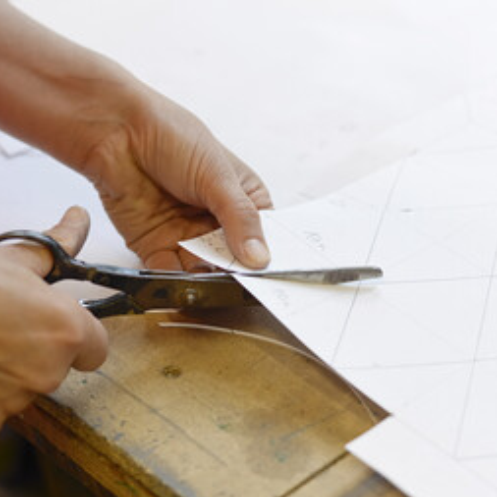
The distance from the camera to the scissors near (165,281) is 84.3 centimetres.
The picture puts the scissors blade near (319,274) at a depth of 85.2 centimetres.
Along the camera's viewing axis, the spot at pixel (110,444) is 79.7 centimetres out.
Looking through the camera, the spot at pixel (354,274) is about 84.8 centimetres away.
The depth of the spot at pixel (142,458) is 78.4 centimetres.
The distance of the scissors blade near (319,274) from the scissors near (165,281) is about 8.7 centimetres.
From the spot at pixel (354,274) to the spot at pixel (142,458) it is 16.5 centimetres.
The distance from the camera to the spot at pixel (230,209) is 88.3 centimetres.
